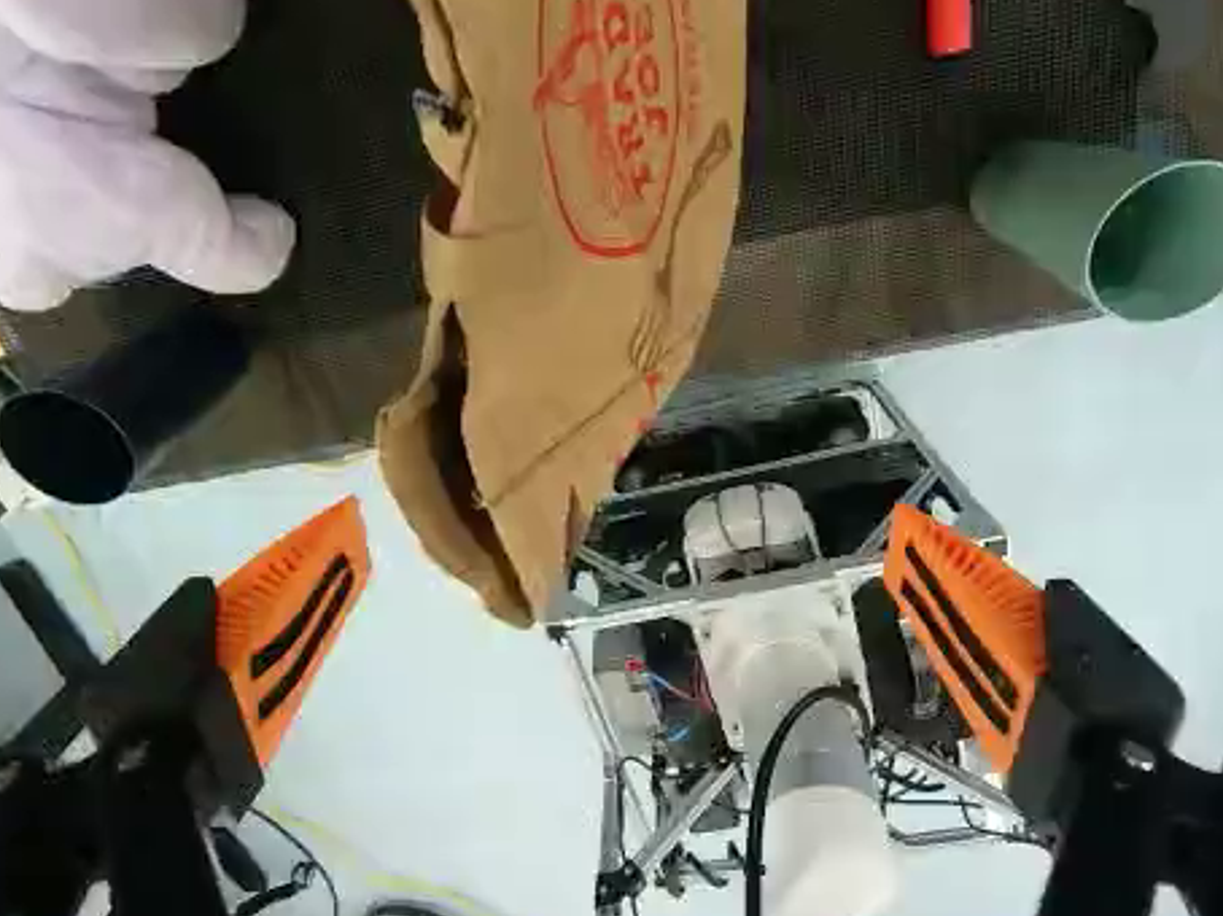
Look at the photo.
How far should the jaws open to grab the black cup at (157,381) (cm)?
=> About 8.0 cm
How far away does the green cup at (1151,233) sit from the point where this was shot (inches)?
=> About 15.6 in
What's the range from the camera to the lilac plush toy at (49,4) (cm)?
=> About 31.1 cm
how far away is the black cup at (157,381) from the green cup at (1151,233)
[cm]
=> About 67.1 cm
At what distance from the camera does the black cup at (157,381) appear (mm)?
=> About 458 mm
